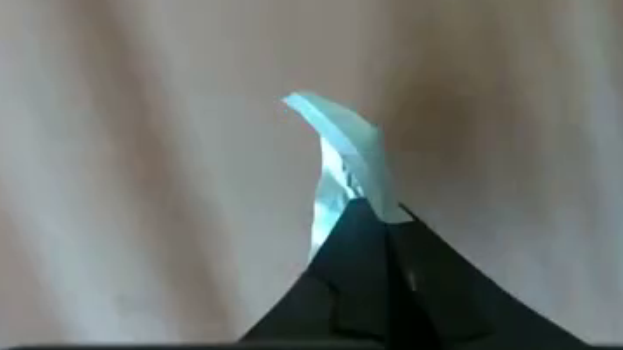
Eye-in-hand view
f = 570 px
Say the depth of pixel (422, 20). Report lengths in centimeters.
10.4 cm
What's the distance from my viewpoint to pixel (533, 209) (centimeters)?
11.0 cm
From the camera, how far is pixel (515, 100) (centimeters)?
10.4 cm
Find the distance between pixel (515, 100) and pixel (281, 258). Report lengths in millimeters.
59 mm
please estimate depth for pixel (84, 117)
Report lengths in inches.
4.9 in
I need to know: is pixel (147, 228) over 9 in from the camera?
no
